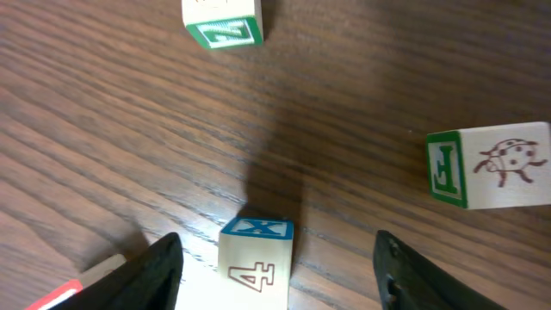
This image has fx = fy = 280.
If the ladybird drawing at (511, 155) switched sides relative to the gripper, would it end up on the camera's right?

no

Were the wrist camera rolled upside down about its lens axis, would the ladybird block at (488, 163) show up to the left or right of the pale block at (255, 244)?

left

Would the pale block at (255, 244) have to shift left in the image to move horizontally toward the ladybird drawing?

no

